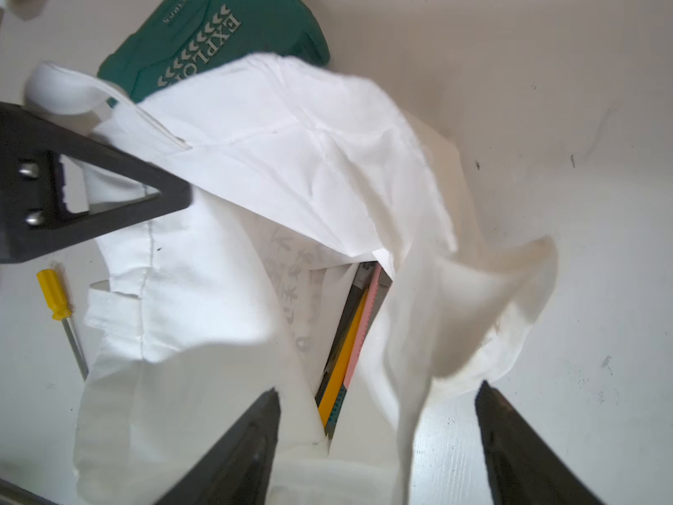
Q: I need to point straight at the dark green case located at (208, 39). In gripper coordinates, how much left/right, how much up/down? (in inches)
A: Left by 8 inches and up by 6 inches.
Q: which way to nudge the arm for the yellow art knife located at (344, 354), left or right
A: Left.
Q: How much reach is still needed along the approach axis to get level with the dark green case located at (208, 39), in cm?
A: 34 centimeters.
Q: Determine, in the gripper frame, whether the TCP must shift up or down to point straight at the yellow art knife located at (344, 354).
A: Down.
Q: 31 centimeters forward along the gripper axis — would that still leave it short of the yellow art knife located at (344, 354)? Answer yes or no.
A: No.
